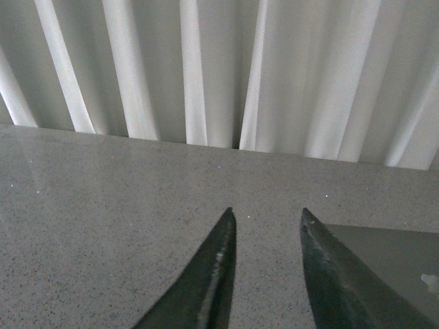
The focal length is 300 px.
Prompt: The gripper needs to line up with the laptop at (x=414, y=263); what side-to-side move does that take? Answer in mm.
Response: right: 256

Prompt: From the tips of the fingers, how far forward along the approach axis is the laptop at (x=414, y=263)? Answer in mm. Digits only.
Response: 218

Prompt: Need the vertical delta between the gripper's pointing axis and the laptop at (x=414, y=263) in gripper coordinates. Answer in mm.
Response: down: 285

